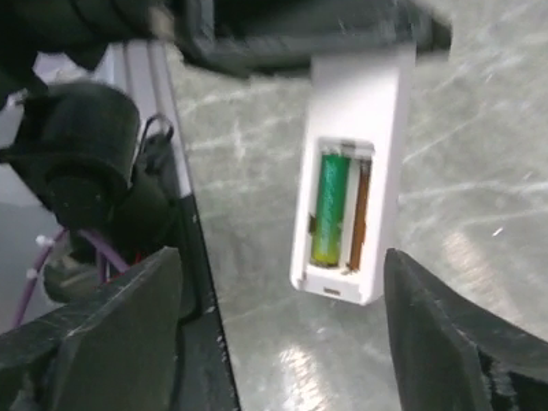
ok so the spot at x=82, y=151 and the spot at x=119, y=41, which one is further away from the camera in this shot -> The spot at x=82, y=151
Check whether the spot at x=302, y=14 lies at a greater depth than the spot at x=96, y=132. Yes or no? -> No
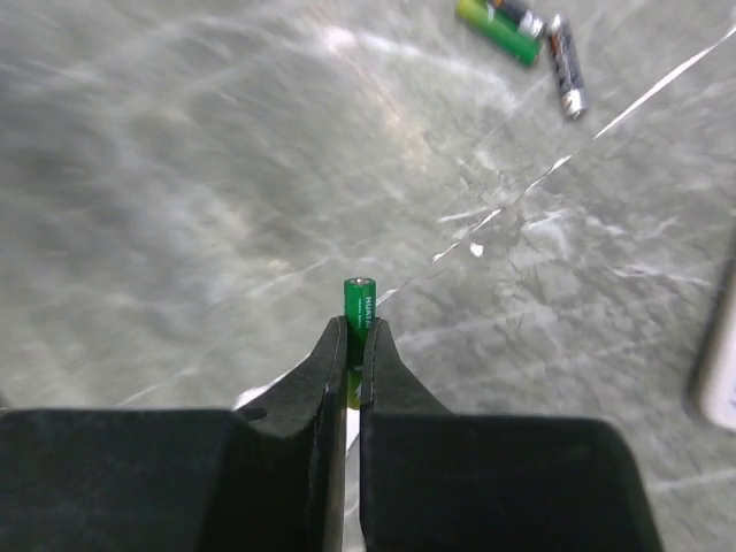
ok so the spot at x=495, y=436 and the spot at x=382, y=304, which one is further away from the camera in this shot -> The spot at x=382, y=304
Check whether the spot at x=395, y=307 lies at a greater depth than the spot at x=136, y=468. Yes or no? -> Yes
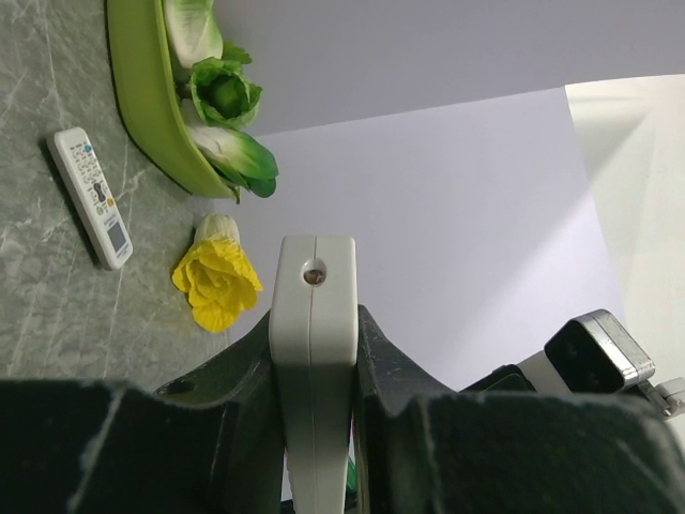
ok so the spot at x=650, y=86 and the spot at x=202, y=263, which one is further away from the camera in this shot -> The spot at x=650, y=86
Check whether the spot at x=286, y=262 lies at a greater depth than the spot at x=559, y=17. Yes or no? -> No
